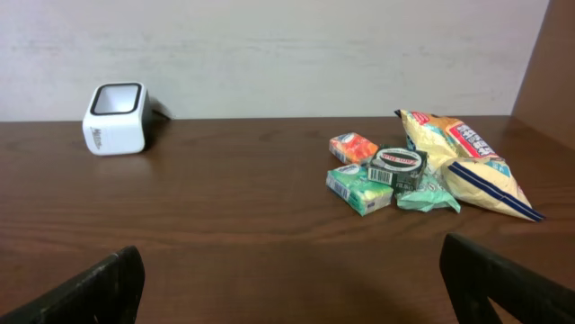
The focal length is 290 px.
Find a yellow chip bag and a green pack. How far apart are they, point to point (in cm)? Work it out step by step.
Yellow chip bag: pixel (478, 178), depth ≈ 34.0 cm
Green pack: pixel (366, 193), depth ≈ 35.7 cm
Offset in the image plane ≈ 13.0 cm
Depth offset = 35.7 - 34.0 = 1.7 cm
Distance = √(offset in the image plane² + depth offset²) = √(13.0² + 1.7²) = 13.1 cm
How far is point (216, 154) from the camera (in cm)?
48.6
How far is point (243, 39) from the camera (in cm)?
51.6
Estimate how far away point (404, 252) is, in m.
0.313
